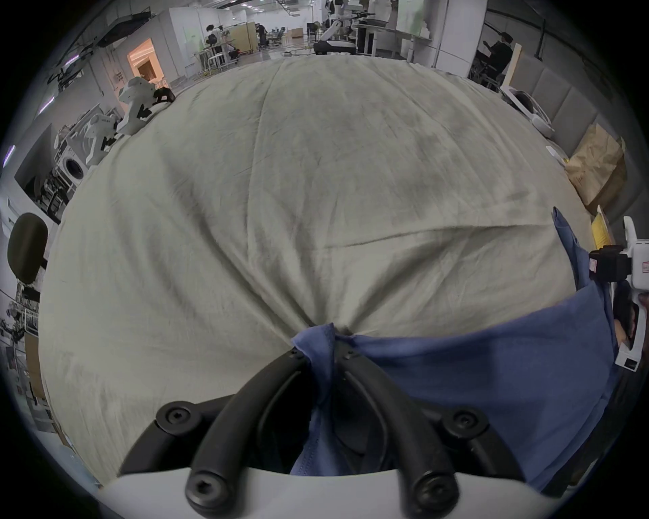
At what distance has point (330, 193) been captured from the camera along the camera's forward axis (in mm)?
120

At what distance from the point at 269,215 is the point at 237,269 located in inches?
1.51

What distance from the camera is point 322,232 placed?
0.357ft

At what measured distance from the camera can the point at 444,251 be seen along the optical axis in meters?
0.10

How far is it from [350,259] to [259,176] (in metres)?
0.09

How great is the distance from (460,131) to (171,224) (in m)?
0.33

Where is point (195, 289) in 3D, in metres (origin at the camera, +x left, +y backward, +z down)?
(0.076, -0.095, 0.017)

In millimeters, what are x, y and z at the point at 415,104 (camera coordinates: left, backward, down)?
(-128, -192, -221)

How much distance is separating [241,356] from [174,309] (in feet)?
0.17

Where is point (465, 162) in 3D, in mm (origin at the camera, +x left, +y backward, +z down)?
(-139, -140, -97)

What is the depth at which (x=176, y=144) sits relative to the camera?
0.552 ft

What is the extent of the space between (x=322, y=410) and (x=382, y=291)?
0.07 meters

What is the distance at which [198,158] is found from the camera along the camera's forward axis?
14.6cm

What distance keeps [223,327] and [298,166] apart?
0.391 ft

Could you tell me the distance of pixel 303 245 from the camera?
0.11 metres

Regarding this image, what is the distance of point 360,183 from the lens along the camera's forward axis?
124 millimetres

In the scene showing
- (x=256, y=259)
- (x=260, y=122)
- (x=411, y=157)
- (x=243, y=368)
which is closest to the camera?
(x=243, y=368)

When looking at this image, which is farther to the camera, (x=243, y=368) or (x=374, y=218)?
(x=374, y=218)

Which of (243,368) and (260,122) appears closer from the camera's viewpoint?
(243,368)

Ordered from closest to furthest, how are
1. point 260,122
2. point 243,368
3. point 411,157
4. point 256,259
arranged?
point 243,368 → point 256,259 → point 411,157 → point 260,122

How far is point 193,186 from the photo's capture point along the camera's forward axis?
0.427 ft

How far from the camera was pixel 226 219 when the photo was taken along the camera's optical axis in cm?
11.4
